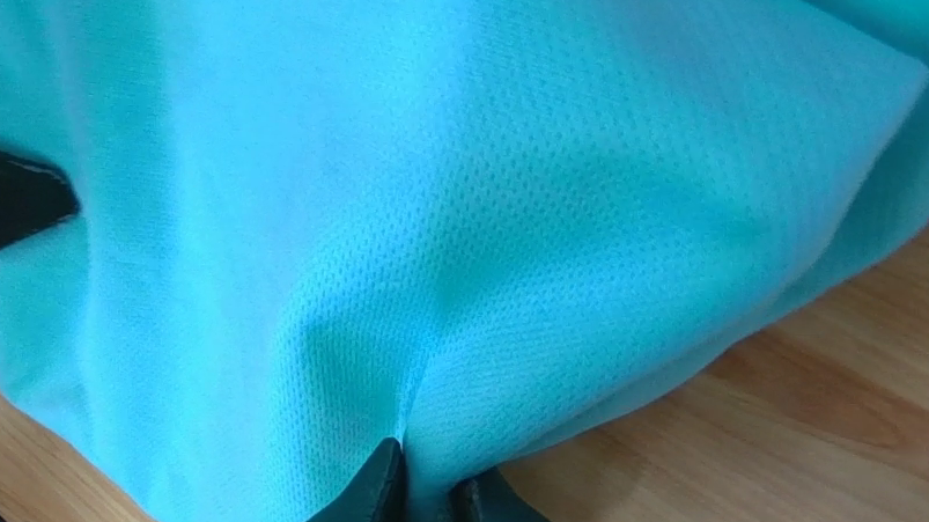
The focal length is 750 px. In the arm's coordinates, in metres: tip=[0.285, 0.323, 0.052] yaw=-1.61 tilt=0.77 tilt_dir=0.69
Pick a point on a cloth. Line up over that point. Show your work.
Cloth: at (473, 174)
Going straight down, the gripper lands at: (516, 391)
Offset right in the picture: about 0.010 m (measured parallel to the ground, though from here the point appears left of the landing spot)
Offset up in the picture: about 0.053 m
Picture right, in the arm's axes = (cos(yaw), sin(yaw)) = (cos(-1.61), sin(-1.61)) = (-0.039, -0.999)
Picture up, in the arm's axes = (-sin(yaw), cos(yaw)) = (0.999, -0.039)
Move = offset right * picture right + offset up * picture up = 0.010 * (-0.039, -0.999) + 0.053 * (0.999, -0.039) = (0.053, -0.012) m
Target = tip + move = (0.285, 0.323) + (0.053, -0.012) = (0.338, 0.311) m
Length of the move = sqrt(0.053^2 + (-0.012)^2) = 0.054 m
Already lined up (within 0.02 m)? 0.054 >= 0.02, so no
